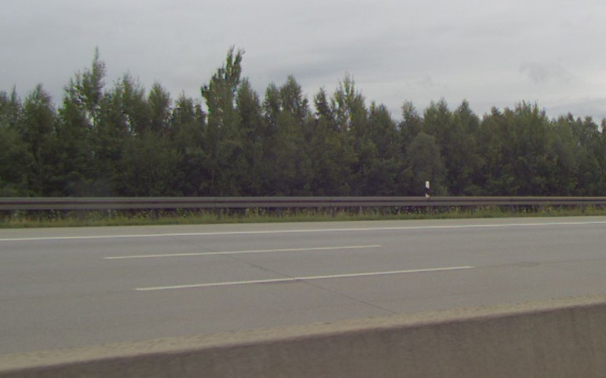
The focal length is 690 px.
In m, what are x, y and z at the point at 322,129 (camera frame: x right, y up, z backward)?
(1.88, 5.39, -64.36)

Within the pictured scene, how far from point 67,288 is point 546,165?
2652 inches

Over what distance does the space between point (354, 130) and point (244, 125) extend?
51.9 ft

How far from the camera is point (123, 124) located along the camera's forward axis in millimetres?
55975

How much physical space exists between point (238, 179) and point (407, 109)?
22.3 m

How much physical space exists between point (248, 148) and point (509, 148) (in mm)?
27663

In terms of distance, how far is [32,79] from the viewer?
52.5 meters

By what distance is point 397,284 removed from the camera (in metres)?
10.1

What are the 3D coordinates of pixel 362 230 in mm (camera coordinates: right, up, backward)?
(1555, -1019, -17746)

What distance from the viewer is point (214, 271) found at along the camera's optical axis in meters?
11.0

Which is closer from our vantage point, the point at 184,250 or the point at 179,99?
the point at 184,250

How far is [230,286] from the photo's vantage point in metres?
9.76

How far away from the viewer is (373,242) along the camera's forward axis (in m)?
15.4

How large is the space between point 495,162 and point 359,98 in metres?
15.2

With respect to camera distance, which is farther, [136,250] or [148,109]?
[148,109]

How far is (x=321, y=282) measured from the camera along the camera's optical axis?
10.1m

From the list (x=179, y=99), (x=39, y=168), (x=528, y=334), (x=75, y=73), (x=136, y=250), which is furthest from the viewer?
(x=179, y=99)

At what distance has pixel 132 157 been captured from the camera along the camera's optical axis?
55489 millimetres

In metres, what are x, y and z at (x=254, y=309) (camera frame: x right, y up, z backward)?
(-0.56, -1.36, -8.24)

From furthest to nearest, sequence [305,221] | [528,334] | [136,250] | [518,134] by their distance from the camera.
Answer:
[518,134]
[305,221]
[136,250]
[528,334]

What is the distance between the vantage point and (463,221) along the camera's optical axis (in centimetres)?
2109

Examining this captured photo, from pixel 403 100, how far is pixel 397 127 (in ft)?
14.0

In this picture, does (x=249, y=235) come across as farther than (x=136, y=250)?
Yes
